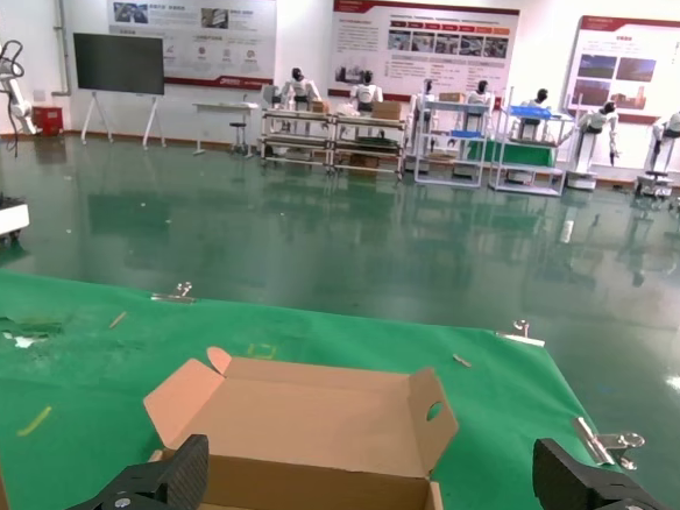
> What's the depth of point x=97, y=385 in this frame?
1.8 feet
> the depth at point x=630, y=54?
16.8 feet
> Locate any box with one point.
x=319, y=419
